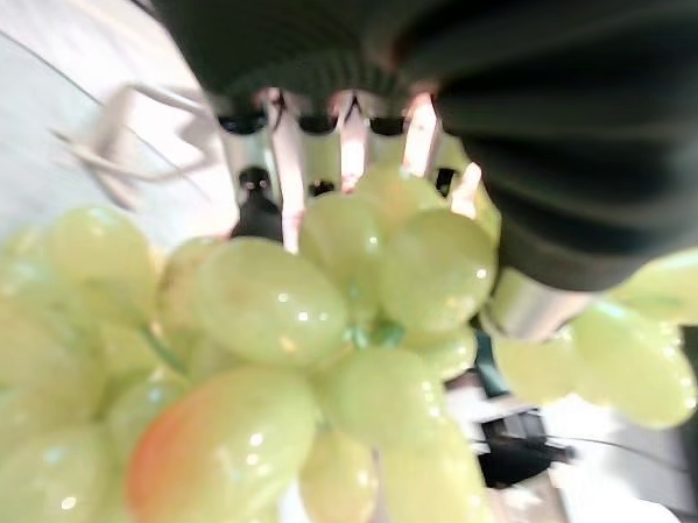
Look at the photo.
point x=505, y=362 further from lens than point x=1, y=287
Answer yes or no.

Yes.

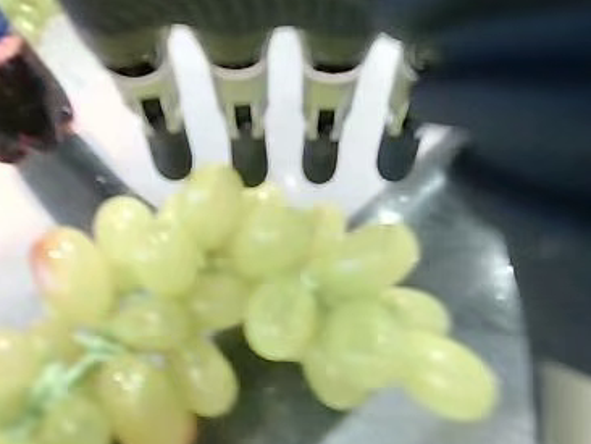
point x=438, y=68 further from lens than point x=315, y=96
Answer yes or no.

No.

